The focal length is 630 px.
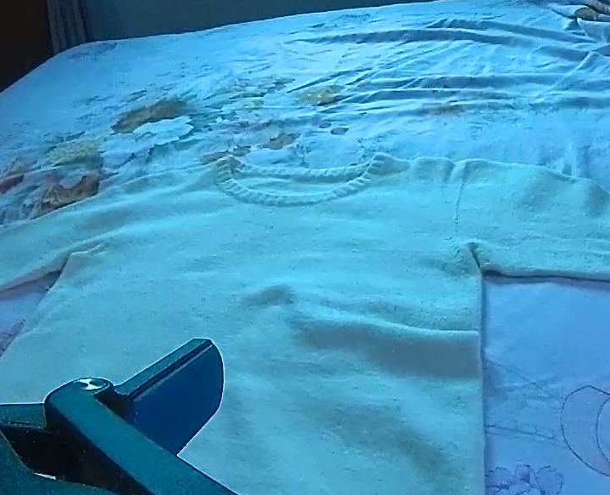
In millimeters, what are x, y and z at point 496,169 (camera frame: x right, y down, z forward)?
(183, -74, 589)

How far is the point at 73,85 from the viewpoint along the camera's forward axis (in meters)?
1.249

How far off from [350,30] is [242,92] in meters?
0.349

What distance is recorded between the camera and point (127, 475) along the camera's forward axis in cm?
7.3

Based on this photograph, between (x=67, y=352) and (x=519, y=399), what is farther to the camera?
(x=67, y=352)

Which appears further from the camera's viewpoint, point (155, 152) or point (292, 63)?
point (292, 63)

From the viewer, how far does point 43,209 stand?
74.0 cm

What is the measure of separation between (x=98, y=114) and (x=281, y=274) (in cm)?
66.0

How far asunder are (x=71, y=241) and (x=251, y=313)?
0.859 feet

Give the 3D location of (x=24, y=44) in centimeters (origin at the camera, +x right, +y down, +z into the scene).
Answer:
(-117.8, -77.9, 232.7)

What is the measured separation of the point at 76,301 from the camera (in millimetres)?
532

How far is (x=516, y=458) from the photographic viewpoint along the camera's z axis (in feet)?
1.054

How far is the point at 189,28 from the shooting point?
2.180 meters

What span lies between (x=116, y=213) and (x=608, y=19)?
2.592ft

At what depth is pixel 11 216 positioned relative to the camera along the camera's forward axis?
2.423 ft

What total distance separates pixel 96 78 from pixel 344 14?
1.828ft

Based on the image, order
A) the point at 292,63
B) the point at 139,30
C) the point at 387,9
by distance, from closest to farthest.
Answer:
the point at 292,63 → the point at 387,9 → the point at 139,30

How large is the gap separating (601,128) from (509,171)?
0.150 m

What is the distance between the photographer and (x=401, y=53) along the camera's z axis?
0.993 metres

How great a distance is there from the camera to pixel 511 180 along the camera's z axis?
56.7 cm

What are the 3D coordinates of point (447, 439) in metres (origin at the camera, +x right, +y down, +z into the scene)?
(0.077, 0.110, 0.345)

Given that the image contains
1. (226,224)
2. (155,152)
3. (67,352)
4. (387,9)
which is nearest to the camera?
(67,352)

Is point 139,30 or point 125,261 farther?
point 139,30
